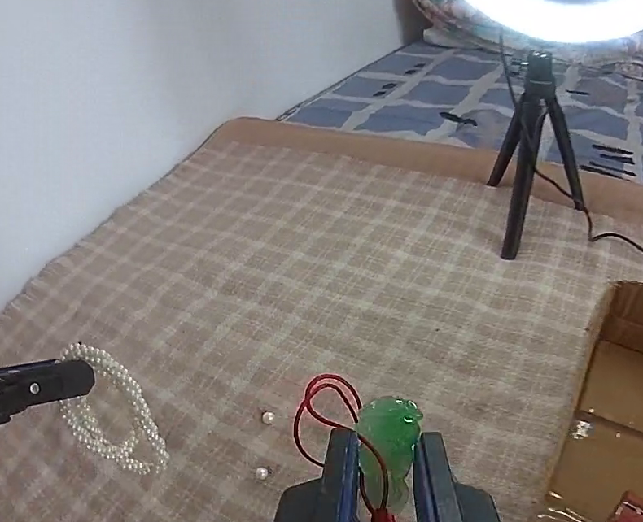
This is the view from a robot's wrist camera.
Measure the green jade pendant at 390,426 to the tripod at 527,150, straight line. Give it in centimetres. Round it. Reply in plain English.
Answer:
The real-world distance between the green jade pendant at 390,426 and the tripod at 527,150 is approximately 40cm.
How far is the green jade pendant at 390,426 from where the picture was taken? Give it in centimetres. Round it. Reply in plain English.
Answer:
Looking through the camera, the green jade pendant at 390,426 is about 12cm away.
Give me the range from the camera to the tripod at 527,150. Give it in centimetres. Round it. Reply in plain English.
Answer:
Seen from the camera, the tripod at 527,150 lies at a depth of 45cm.
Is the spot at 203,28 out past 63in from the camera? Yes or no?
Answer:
no
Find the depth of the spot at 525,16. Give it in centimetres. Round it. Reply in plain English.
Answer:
The camera sees the spot at 525,16 at a depth of 38cm.
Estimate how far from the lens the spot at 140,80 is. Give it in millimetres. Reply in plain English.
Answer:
The estimated depth of the spot at 140,80 from the camera is 624mm.
